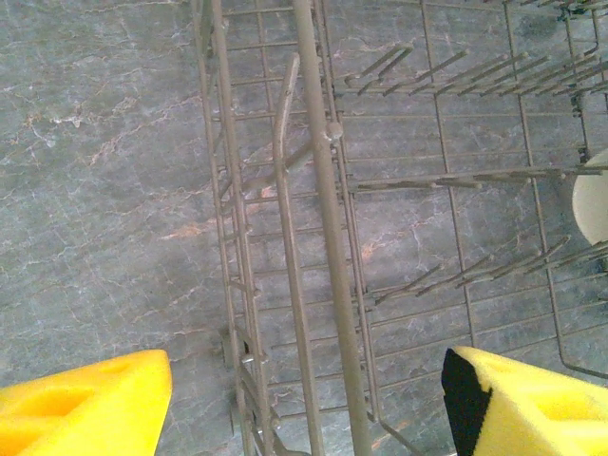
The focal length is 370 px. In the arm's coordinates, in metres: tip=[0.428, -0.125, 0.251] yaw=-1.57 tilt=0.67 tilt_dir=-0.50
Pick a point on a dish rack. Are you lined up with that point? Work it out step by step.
Dish rack: at (400, 144)
Where the gripper would land if lowered straight down: (207, 305)
Offset right in the picture ≈ 0.192 m
Offset up in the picture ≈ 0.158 m
Picture right, in the arm's axes = (cos(yaw), sin(yaw)) = (cos(-1.57), sin(-1.57)) = (0.001, -1.000)
Picture up, in the arm's axes = (-sin(yaw), cos(yaw)) = (1.000, 0.001)
Move = offset right * picture right + offset up * picture up = 0.192 * (0.001, -1.000) + 0.158 * (1.000, 0.001) = (0.158, -0.192) m
Goal = tip + move = (0.428, -0.125) + (0.158, -0.192) = (0.586, -0.317) m
Length of the move = sqrt(0.158^2 + (-0.192)^2) = 0.249 m
Lined up (within 0.02 m)? 0.249 >= 0.02, so no
